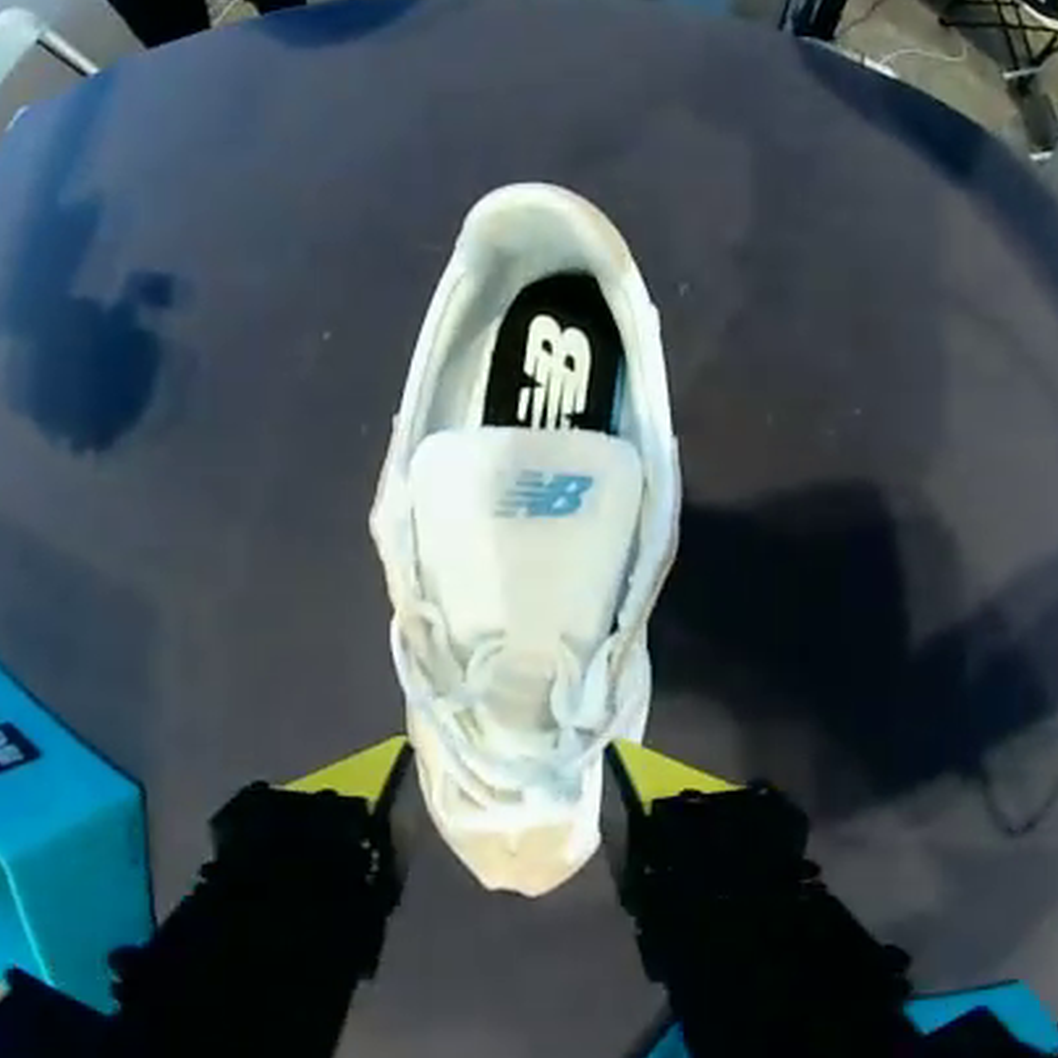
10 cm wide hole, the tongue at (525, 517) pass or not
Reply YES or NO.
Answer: YES.
